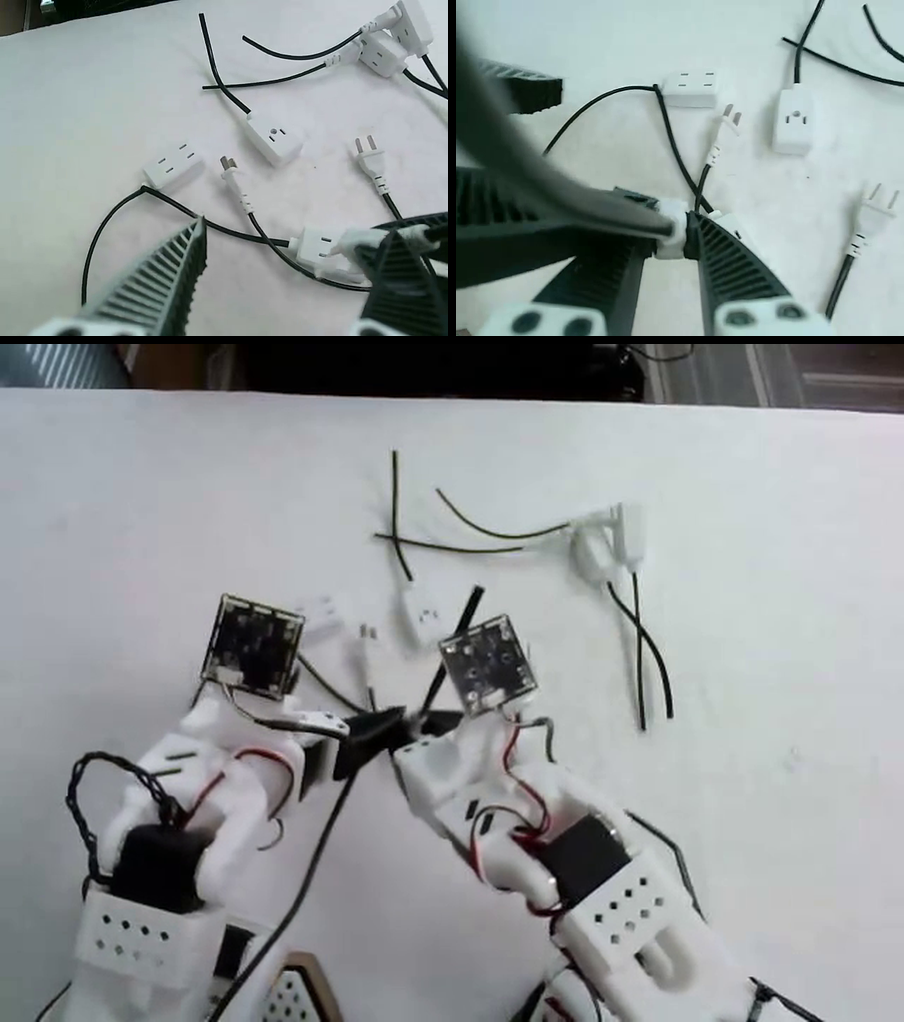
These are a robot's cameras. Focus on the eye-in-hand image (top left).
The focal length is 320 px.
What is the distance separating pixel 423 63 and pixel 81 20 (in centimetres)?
40.4

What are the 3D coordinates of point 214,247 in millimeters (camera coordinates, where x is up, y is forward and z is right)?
(-63, 250, -9)

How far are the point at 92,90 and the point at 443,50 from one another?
14.90 inches

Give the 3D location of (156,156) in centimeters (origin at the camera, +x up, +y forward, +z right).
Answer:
(0.9, 27.7, -6.0)

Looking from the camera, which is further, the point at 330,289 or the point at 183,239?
the point at 330,289

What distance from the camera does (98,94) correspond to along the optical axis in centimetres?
33.8

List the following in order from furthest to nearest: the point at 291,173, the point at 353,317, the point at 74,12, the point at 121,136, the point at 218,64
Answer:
the point at 74,12, the point at 218,64, the point at 121,136, the point at 291,173, the point at 353,317

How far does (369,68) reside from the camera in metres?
0.33

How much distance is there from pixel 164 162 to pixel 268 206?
0.10m

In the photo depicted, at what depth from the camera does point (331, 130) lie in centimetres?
29.7

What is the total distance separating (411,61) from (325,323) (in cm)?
27.8

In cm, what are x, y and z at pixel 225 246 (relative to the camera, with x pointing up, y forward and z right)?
(-6.2, 25.0, 0.1)

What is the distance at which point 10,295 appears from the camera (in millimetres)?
240

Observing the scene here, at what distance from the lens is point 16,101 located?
1.113 ft

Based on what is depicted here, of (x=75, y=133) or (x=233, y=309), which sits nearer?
(x=233, y=309)

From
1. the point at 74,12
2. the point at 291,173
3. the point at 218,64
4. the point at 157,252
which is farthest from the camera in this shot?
the point at 74,12

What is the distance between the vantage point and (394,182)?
0.27 metres

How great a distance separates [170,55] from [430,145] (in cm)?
28.0

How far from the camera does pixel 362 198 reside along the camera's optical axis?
10.33 inches

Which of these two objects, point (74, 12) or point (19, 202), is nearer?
point (19, 202)

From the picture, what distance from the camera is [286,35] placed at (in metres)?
0.36

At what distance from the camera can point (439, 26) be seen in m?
0.35

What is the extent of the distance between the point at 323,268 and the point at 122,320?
0.575 feet
